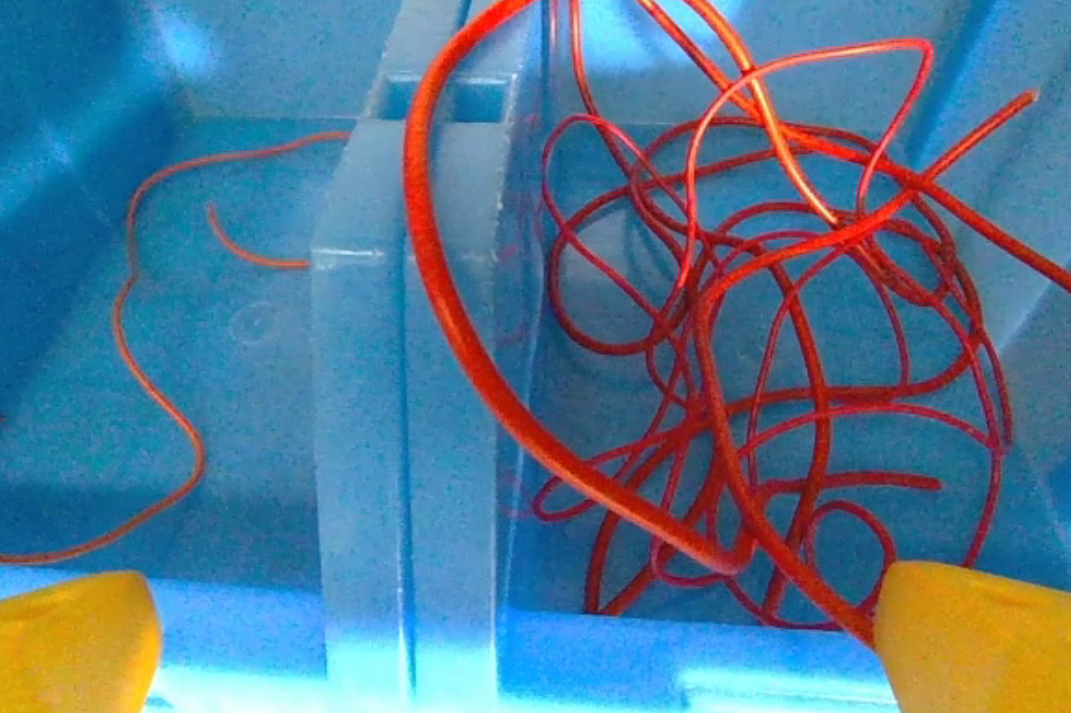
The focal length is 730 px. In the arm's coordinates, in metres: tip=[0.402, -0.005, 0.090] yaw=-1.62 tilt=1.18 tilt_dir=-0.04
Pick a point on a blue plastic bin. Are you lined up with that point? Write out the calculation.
Blue plastic bin: pixel (351, 578)
Where the gripper would land, going straight down: (520, 641)
Gap right in the image ≈ -0.022 m
Gap up in the image ≈ 0.005 m
Image right, in the arm's axes = (cos(yaw), sin(yaw)) = (cos(-1.62), sin(-1.62)) = (-0.049, -0.999)
Image up, in the arm's axes = (-sin(yaw), cos(yaw)) = (0.999, -0.049)
Move = gap right · image right + gap up · image up = -0.022 · (-0.049, -0.999) + 0.005 · (0.999, -0.049) = (0.006, 0.022) m
Target = tip + move = (0.402, -0.005) + (0.006, 0.022) = (0.408, 0.017) m
Distance to move = √(0.006² + 0.022²) = 0.023 m
Lined up (within 0.02 m)? 0.023 ≥ 0.02, so no
